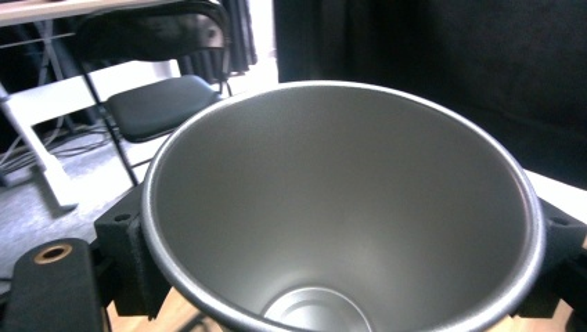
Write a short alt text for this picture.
A wrist camera view looking into an empty metal cup held by a gripper, with a black chair in the background.
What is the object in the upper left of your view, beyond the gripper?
It is a black chair with a metal frame.
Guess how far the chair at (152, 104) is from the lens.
Approximately 1.056 m.
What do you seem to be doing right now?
I seem to be gripping a metal cup between my black fingers.
